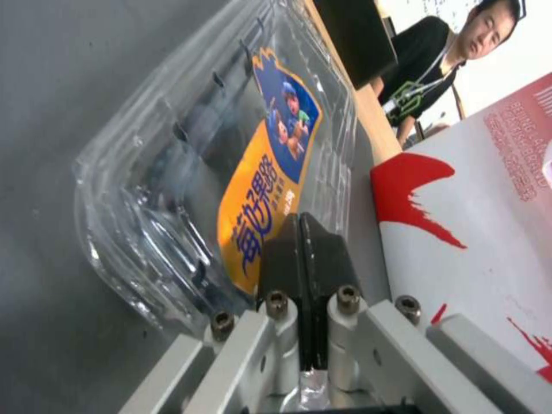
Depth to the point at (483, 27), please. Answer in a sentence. Its depth is about 1400 millimeters.
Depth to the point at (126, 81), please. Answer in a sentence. Its depth is about 120 millimeters.
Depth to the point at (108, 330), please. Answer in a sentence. Its depth is about 88 millimeters.
